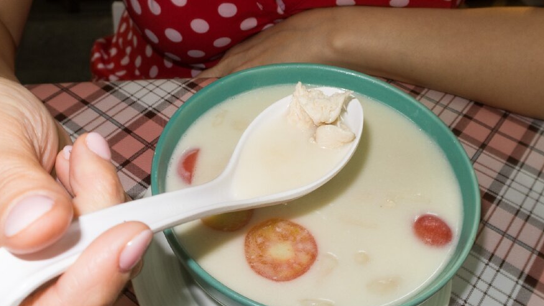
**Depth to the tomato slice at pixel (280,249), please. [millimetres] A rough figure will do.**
approximately 294 millimeters

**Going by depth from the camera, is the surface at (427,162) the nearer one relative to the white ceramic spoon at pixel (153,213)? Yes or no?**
no

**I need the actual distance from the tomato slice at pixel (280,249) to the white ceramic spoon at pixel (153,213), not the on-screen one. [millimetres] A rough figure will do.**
approximately 82 millimeters

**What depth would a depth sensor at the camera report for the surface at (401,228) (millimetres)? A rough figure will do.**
approximately 308 millimeters

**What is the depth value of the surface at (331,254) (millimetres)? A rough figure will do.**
approximately 295 millimeters

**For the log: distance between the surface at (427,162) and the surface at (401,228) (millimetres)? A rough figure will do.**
approximately 52 millimeters

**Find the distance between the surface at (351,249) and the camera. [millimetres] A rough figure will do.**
approximately 297 millimeters

